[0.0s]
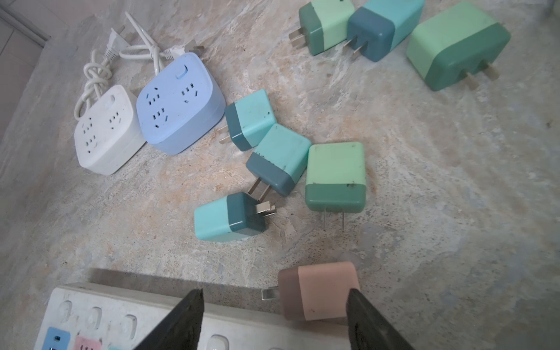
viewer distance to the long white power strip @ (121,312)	16.4 centimeters
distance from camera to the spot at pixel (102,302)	17.4 centimeters
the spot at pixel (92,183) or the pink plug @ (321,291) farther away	The spot at pixel (92,183)
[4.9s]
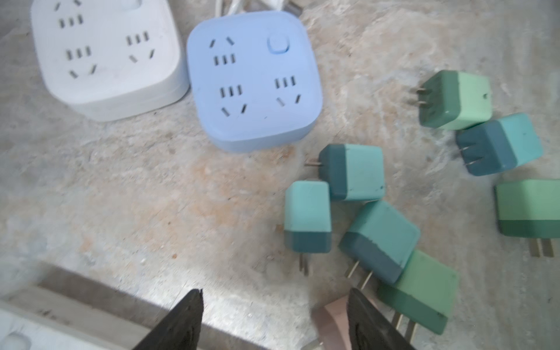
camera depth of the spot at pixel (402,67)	19.7 centimeters
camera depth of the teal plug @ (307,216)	13.1 centimeters
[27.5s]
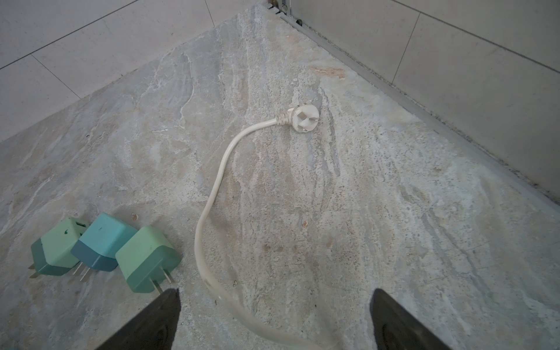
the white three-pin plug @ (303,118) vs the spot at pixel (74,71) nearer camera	The white three-pin plug @ (303,118)
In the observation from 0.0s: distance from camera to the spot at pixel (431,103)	15.8 centimeters
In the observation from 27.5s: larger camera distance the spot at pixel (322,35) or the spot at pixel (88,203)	The spot at pixel (322,35)
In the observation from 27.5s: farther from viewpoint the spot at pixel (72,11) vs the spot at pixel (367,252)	The spot at pixel (72,11)
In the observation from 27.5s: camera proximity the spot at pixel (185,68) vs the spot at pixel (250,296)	The spot at pixel (250,296)
